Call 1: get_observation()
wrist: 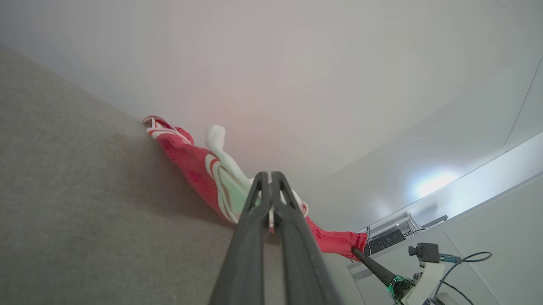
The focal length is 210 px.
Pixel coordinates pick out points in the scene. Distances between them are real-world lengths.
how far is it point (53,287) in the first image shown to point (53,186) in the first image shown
7.2 cm.
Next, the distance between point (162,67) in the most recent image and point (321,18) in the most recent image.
28.1 cm.
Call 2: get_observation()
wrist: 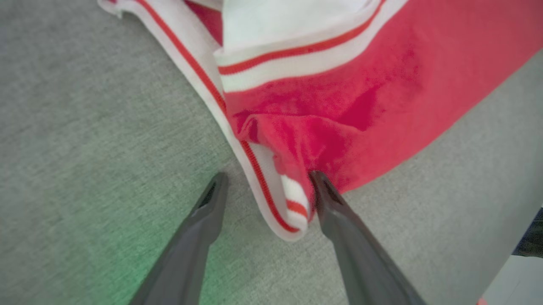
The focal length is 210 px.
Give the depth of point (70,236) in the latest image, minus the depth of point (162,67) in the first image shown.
-25.1 cm.
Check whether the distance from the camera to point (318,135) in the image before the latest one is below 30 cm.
No.
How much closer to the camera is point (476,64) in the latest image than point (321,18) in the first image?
20.8 cm.
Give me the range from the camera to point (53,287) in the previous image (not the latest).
11.4 cm.
